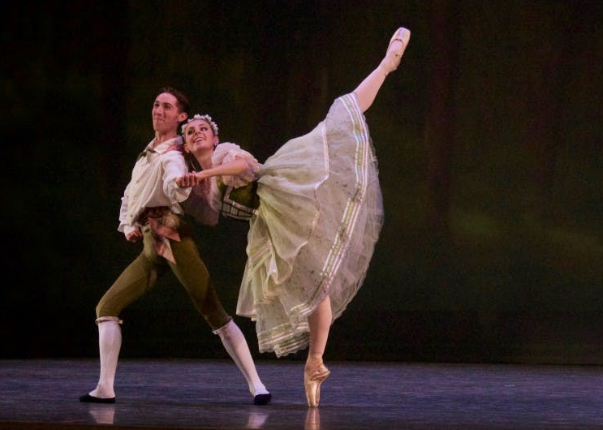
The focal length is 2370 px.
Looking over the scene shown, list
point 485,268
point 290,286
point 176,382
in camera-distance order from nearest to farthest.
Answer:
point 290,286 → point 176,382 → point 485,268

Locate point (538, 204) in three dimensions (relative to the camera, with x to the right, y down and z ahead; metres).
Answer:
(1.43, -0.07, 14.26)

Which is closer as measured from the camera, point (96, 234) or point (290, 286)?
point (290, 286)

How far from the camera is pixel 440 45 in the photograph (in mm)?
14589

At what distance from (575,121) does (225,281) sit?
2.67m

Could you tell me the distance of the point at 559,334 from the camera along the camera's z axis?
1448 centimetres

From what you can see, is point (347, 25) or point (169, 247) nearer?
point (169, 247)

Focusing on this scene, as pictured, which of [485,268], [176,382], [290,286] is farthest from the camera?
[485,268]

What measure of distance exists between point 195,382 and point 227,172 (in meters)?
3.34

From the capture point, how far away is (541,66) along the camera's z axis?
14.3 metres

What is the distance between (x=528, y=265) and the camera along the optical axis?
14318mm

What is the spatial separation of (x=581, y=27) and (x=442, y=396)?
13.6ft

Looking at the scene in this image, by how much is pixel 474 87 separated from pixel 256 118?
1.54 meters

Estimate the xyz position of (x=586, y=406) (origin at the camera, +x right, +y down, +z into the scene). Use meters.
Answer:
(1.18, 0.79, 9.78)

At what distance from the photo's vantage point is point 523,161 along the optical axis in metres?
14.3

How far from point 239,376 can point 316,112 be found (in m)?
2.57

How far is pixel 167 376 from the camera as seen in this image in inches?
512

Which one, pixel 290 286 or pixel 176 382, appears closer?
pixel 290 286

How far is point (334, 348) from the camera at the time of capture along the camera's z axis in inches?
608

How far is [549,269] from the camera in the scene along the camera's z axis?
14271 mm

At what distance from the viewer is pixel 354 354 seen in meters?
15.3

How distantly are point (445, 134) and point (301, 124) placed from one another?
3.30 ft

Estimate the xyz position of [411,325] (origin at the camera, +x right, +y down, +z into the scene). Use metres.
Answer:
(0.69, 0.70, 14.90)
